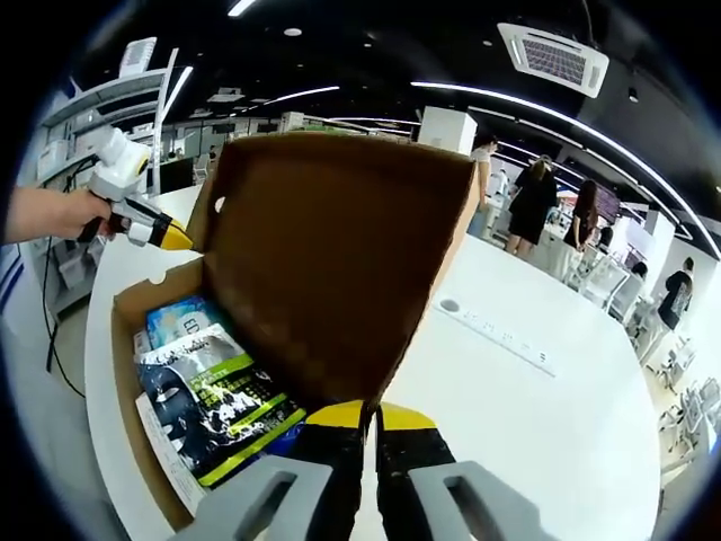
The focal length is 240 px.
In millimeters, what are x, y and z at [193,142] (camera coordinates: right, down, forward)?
(-4727, -3974, 4153)

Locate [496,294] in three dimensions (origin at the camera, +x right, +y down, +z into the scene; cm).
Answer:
(30.5, 1.1, 51.4)

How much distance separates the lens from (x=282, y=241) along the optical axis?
17.9 centimetres

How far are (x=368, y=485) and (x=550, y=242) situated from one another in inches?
120.17

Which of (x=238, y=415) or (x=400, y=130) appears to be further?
(x=400, y=130)

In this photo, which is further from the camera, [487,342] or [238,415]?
[487,342]

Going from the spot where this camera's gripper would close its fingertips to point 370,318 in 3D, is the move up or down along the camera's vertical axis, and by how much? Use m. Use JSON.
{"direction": "up", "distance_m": 0.039}

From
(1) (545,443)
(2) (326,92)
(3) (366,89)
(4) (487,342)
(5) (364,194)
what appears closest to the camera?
(5) (364,194)

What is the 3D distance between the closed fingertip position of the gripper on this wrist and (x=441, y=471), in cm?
7.7

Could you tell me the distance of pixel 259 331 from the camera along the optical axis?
0.206 meters

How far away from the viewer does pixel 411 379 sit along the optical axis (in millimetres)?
284

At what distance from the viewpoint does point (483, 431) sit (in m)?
0.225

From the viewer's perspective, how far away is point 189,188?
3.473ft

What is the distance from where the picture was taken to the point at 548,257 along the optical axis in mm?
2218

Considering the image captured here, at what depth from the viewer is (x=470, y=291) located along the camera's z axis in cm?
50.4

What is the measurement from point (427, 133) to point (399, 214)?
5978 millimetres

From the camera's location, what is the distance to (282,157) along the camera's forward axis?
0.174m

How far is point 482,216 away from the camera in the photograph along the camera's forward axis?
2.917 m

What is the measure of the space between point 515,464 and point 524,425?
64 mm

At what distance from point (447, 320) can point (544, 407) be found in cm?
22.9

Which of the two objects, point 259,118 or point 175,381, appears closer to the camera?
point 175,381

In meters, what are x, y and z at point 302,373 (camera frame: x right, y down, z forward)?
(-0.053, 0.067, 0.177)

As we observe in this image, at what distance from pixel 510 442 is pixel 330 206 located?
319 millimetres

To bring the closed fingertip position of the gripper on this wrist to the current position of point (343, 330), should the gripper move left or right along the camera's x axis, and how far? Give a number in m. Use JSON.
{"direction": "left", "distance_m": 0.028}

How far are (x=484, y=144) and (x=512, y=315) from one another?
2.497 metres

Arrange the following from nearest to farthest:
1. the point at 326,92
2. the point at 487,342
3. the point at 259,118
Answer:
the point at 487,342 < the point at 326,92 < the point at 259,118

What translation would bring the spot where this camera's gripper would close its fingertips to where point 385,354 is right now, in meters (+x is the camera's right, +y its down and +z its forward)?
(-0.002, -0.018, 0.005)
